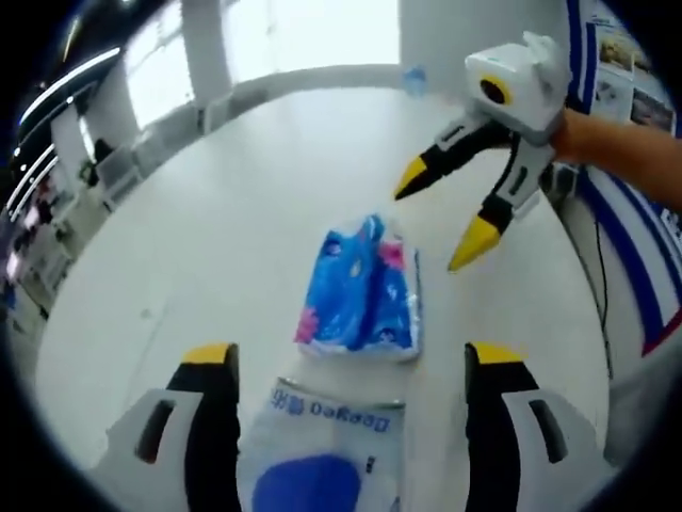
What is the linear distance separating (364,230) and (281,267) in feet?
0.34

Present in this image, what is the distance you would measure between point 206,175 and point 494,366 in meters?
0.60

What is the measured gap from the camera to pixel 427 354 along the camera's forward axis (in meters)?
0.17

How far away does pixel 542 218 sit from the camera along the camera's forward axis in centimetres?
28.7

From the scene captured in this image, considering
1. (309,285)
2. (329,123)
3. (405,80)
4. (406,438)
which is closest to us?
(406,438)

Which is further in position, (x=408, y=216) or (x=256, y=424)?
(x=408, y=216)

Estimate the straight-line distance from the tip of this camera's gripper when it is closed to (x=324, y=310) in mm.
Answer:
67

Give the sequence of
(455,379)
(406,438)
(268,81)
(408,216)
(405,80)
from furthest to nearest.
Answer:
(268,81), (405,80), (408,216), (455,379), (406,438)

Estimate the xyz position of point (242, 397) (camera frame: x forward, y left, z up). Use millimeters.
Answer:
(149, 93, -126)

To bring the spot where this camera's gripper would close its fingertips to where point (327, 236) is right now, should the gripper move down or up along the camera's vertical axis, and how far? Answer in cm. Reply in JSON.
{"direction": "up", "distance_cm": 6.7}

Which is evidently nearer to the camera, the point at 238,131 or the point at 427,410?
the point at 427,410

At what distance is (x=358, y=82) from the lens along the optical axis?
1645mm

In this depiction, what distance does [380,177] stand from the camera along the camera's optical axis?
0.37m

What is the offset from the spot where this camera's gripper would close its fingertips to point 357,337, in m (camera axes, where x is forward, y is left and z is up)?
(0.030, -0.008, -0.012)

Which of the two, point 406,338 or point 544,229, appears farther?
point 544,229

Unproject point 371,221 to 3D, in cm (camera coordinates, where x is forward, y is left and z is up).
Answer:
(21.7, -2.1, 2.9)

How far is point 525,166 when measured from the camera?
12.7 cm

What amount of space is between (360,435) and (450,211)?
0.29 meters

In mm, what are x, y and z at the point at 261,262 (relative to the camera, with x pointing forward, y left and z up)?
(252, 104, -14)

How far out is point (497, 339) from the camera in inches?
6.78

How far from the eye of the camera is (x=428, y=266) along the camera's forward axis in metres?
0.24

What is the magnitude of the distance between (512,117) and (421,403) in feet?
0.76

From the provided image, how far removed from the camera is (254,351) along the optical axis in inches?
7.07

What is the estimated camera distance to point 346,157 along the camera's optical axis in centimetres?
42.8

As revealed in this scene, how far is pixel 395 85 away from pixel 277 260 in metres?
2.04

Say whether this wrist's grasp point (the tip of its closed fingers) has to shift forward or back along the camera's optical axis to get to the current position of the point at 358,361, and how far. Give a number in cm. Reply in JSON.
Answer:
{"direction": "forward", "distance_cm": 5.0}

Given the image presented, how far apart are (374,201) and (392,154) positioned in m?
0.18
